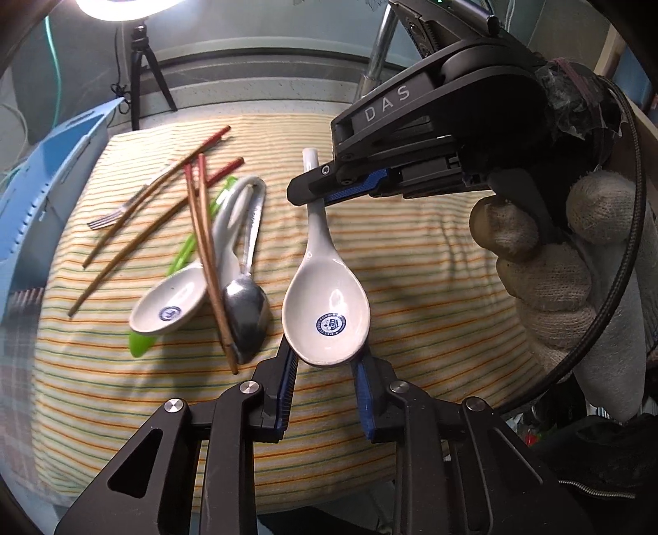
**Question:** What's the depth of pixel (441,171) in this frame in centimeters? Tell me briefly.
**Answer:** Somewhere near 12.5 cm.

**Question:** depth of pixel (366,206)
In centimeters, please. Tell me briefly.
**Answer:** Approximately 23.0 cm.

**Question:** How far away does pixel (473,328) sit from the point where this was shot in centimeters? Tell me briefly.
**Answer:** It's 18.3 cm away.

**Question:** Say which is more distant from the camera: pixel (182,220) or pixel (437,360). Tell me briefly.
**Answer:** Looks like pixel (182,220).

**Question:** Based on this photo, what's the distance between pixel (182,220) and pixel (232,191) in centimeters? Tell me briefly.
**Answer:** Best guess: 5.2 cm.

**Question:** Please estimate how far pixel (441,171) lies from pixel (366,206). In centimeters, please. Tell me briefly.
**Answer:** Just about 10.9 cm.

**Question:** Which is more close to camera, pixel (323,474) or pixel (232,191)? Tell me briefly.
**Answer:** Pixel (323,474) is closer.

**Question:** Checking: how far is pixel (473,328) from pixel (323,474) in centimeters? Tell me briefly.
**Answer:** I get 16.0 cm.

